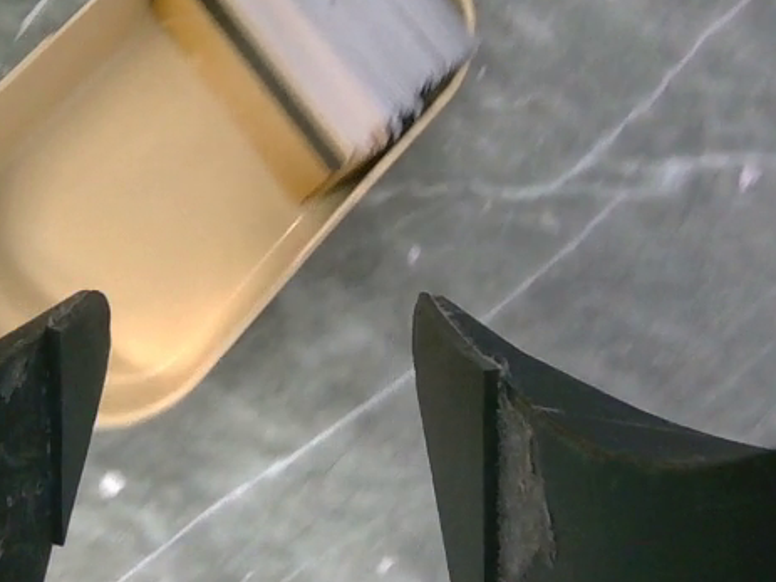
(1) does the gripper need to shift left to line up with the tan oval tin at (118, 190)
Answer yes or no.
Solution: yes
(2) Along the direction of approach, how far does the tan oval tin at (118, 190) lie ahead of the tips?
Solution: 3.5 inches
